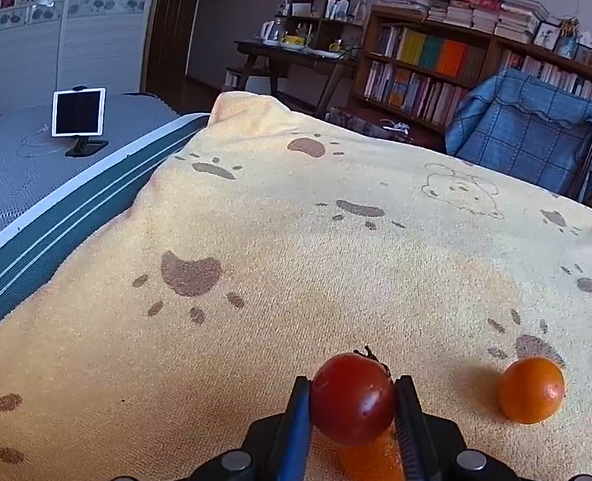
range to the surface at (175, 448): 5.5 inches
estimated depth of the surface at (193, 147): 15.8 inches
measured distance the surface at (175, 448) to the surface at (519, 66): 70.0 inches
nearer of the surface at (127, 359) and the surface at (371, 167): the surface at (127, 359)
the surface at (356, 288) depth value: 9.5 inches
